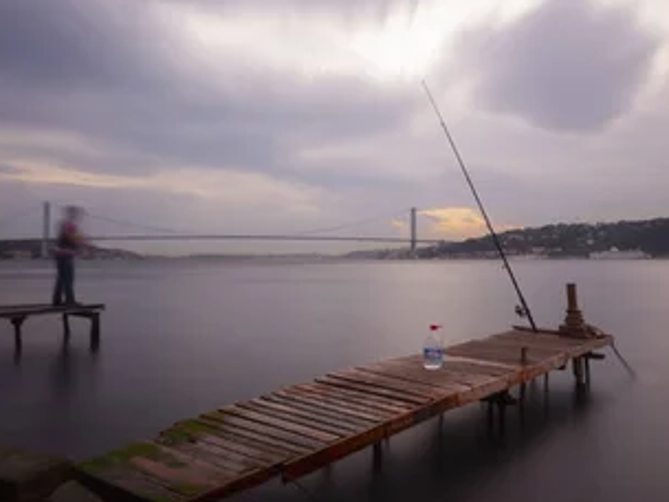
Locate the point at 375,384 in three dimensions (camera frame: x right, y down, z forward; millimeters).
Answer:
(553, 1762, 8477)

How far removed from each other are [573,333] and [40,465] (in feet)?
32.7

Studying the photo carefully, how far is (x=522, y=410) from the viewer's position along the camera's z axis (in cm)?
1176

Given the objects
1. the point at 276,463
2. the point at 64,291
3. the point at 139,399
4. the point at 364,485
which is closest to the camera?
the point at 276,463

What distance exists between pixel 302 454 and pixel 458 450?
171 inches

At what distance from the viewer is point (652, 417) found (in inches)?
484

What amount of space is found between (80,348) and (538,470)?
14763 mm

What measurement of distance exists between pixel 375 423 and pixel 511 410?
621 cm

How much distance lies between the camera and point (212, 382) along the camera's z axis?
51.0ft

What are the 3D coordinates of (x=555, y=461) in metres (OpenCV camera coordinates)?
(3.26, 3.10, 9.30)

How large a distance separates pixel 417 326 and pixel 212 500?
2477 cm

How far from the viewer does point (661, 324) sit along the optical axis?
1153 inches

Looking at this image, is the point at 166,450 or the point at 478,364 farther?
the point at 478,364

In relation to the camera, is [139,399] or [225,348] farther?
[225,348]

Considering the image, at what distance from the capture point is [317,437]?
631cm

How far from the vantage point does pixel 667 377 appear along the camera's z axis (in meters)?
16.7

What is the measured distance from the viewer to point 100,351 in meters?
19.3

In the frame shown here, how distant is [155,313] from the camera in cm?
3449

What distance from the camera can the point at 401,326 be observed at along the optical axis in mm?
29538

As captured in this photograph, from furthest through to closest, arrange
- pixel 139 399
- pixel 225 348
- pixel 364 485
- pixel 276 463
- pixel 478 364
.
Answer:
pixel 225 348, pixel 139 399, pixel 478 364, pixel 364 485, pixel 276 463

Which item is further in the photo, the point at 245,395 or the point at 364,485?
the point at 245,395

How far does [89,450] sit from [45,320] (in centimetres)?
1971

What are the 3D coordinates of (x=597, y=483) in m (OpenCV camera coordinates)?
(3.53, 3.12, 8.44)
